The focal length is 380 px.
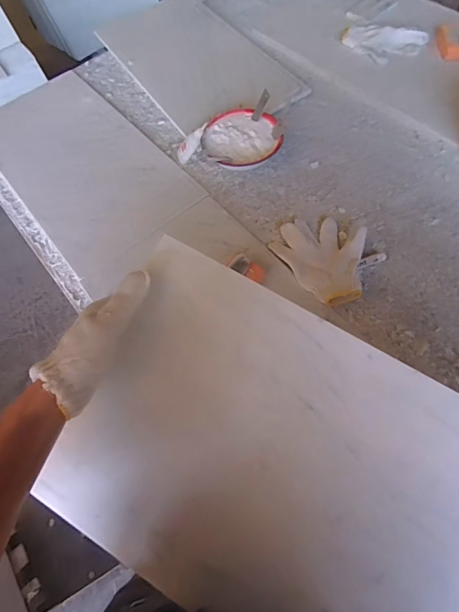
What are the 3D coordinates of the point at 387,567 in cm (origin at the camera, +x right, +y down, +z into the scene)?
(13.8, 22.9, 33.6)

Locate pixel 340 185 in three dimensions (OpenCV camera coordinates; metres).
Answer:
(0.221, -0.241, 0.764)

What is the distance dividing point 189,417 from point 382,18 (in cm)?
113.5

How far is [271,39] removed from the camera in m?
1.016

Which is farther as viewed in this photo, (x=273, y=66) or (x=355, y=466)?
(x=273, y=66)

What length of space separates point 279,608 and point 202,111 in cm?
92.1

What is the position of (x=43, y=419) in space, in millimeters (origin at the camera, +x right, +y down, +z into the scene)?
(-155, 94, 320)

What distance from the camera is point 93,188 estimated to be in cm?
81.1

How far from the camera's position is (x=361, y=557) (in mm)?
339

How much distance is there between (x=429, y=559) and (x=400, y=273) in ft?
1.472

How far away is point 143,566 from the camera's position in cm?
37.5

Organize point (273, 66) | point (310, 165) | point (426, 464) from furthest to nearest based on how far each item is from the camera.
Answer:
point (273, 66) > point (310, 165) > point (426, 464)

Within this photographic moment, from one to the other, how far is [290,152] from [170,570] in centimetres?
76.1

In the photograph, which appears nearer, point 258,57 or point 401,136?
point 401,136

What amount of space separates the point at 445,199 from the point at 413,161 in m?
0.115

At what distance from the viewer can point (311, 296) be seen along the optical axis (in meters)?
0.631

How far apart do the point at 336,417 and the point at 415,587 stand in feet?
0.528

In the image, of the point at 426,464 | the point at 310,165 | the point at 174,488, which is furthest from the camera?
the point at 310,165

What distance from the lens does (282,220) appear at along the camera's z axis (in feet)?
2.411

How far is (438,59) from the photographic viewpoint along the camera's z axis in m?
0.905

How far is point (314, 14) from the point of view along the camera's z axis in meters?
1.037

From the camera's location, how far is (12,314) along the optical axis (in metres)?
1.648

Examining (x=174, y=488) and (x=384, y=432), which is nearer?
(x=384, y=432)
